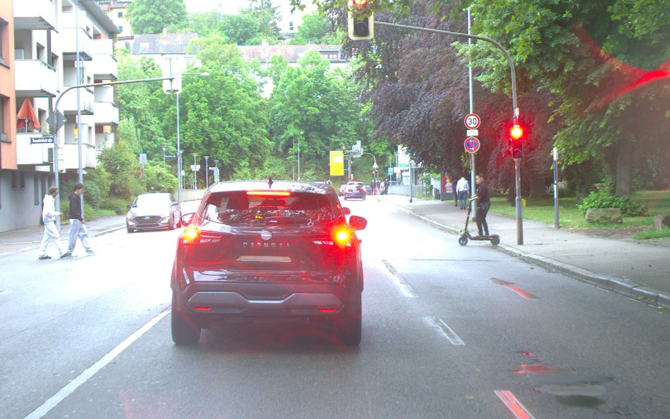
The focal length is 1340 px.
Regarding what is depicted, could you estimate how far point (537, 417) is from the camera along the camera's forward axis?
9144mm

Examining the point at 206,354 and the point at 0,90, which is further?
the point at 0,90

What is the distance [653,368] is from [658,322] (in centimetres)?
439

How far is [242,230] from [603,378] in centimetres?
344

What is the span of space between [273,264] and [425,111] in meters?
56.2

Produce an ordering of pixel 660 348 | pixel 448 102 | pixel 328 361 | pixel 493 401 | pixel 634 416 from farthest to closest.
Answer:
pixel 448 102 > pixel 660 348 > pixel 328 361 > pixel 493 401 > pixel 634 416

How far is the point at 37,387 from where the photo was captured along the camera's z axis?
1025 centimetres

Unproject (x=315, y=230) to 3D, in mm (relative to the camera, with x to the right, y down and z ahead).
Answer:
(-179, 189, 12089)

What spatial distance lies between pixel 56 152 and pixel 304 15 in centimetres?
2996

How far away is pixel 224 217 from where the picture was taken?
1216cm

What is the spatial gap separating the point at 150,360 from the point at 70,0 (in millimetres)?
53561

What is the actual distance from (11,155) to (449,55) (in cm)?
2221

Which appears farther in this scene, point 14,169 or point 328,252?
point 14,169

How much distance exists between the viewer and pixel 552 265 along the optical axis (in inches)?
1116

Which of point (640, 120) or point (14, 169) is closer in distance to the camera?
point (640, 120)

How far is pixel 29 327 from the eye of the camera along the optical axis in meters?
15.1

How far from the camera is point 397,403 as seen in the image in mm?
9770

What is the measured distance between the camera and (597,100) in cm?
4607

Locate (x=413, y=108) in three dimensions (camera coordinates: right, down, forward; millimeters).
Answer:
(4387, -5662, 75343)

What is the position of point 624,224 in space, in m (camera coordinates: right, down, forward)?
(8.88, 0.45, 41.00)

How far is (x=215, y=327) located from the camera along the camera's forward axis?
1259cm

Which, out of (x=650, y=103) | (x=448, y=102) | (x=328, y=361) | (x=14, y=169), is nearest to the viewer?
(x=328, y=361)

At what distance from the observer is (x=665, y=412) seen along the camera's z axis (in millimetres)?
9432
